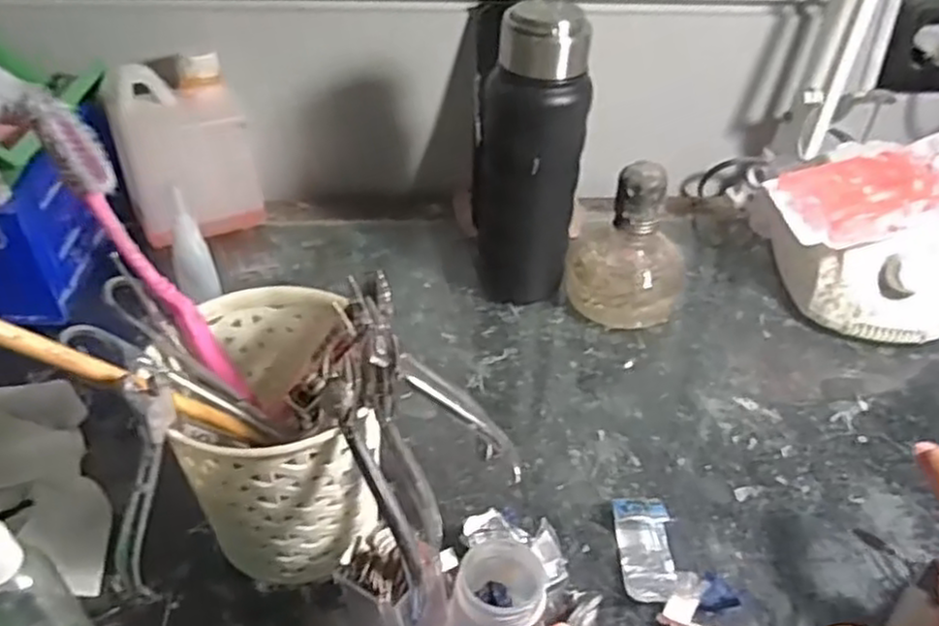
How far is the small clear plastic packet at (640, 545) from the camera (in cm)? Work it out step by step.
Edge pixels: (639, 499), (652, 604)
Real size ≈ 5.4 cm
Size in pixels = sqrt((652 - 639)^2 + (604 - 499)^2) = 106 px
Focal length ≈ 740 px
Depth = focal length * real size / size in pixels = 740 * 5.4 / 106 = 37.7 cm
